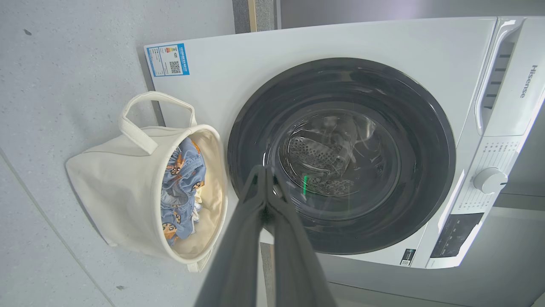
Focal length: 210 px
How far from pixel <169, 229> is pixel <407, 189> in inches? 20.1 inches
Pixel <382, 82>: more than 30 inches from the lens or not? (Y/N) N
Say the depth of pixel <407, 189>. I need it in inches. 18.1 inches
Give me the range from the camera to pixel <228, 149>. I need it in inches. 19.2 inches
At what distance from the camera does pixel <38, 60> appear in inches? 12.2 inches
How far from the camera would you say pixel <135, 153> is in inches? 13.3 inches
